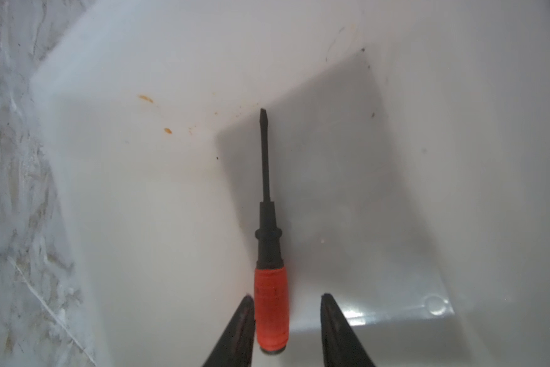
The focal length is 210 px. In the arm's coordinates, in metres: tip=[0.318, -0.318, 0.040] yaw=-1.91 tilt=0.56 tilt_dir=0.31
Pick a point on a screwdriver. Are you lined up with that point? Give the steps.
Screwdriver: at (270, 303)
Spot straight below the gripper: (304, 280)
Error right in the picture ~ -0.010 m
Error up in the picture ~ -0.001 m
Picture right, in the arm's axes = (cos(yaw), sin(yaw)) = (cos(-1.91), sin(-1.91)) = (-0.333, -0.943)
Picture up, in the arm's axes = (-sin(yaw), cos(yaw)) = (0.943, -0.333)
Move = error right * picture right + error up * picture up = -0.010 * (-0.333, -0.943) + (-0.001) * (0.943, -0.333) = (0.002, 0.010) m
Target = tip + move = (0.318, -0.318) + (0.002, 0.010) = (0.320, -0.308) m
Distance to move = sqrt(0.002**2 + 0.010**2) = 0.010 m
Lined up (within 0.02 m)? 0.010 < 0.02, so yes
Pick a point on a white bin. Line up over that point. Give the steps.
White bin: at (445, 154)
Spot straight below the gripper: (304, 280)
Error right in the picture ~ 0.066 m
Error up in the picture ~ 0.065 m
Picture right, in the arm's axes = (cos(yaw), sin(yaw)) = (cos(-1.91), sin(-1.91)) = (-0.333, -0.943)
Picture up, in the arm's axes = (-sin(yaw), cos(yaw)) = (0.943, -0.333)
Move = error right * picture right + error up * picture up = 0.066 * (-0.333, -0.943) + 0.065 * (0.943, -0.333) = (0.039, -0.084) m
Target = tip + move = (0.318, -0.318) + (0.039, -0.084) = (0.357, -0.402) m
Distance to move = sqrt(0.039**2 + (-0.084)**2) = 0.093 m
Lined up already (within 0.02 m)? 0.093 >= 0.02, so no
